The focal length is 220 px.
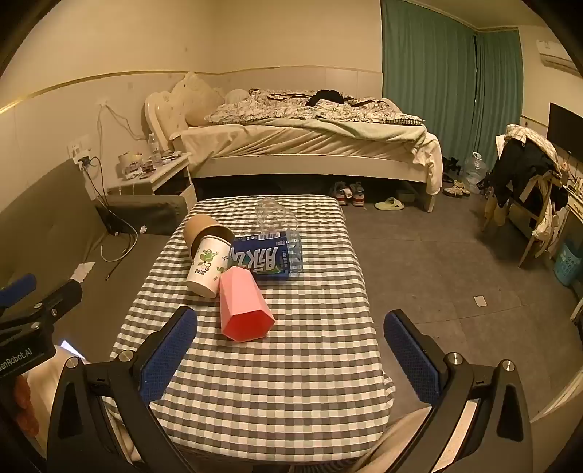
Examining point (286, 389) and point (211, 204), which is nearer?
point (286, 389)

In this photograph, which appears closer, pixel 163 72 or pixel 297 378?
pixel 297 378

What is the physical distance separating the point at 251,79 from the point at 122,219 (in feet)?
7.765

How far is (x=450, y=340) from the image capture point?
70.8 centimetres

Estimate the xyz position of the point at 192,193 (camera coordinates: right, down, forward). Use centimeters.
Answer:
(-68.0, -34.9, 140.8)

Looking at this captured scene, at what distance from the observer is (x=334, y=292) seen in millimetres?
341

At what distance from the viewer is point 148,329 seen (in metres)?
0.278

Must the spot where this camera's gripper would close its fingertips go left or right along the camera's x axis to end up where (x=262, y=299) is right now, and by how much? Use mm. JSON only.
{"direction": "left", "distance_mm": 38}

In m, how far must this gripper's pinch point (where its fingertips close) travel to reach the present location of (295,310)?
0.197

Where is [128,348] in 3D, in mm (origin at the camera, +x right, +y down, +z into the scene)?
(-247, 158, 247)

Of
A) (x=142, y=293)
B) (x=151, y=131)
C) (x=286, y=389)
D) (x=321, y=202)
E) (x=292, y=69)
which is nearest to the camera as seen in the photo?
(x=286, y=389)

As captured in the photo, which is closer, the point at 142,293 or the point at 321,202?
the point at 142,293

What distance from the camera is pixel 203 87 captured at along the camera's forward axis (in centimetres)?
176.7

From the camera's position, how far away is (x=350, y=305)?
0.320 meters

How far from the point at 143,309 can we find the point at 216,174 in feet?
4.343

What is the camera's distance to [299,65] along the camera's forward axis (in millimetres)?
2052

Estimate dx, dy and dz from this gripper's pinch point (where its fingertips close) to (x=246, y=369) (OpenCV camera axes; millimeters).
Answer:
(-57, 119, 115)

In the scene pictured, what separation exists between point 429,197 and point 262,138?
4.211 ft

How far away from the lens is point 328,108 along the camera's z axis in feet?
4.632

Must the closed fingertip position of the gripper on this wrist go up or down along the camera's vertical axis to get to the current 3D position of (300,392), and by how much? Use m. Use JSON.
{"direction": "down", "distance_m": 0.135}

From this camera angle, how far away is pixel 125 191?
3.157 ft

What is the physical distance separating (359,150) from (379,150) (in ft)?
0.446

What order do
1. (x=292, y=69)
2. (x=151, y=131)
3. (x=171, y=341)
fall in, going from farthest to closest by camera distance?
(x=292, y=69)
(x=151, y=131)
(x=171, y=341)

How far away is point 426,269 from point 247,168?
126.0 centimetres

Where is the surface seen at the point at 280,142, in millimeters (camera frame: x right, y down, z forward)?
(-69, -646, 1327)

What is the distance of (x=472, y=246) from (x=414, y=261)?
1.891 ft

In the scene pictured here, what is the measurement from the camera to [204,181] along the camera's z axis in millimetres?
1696
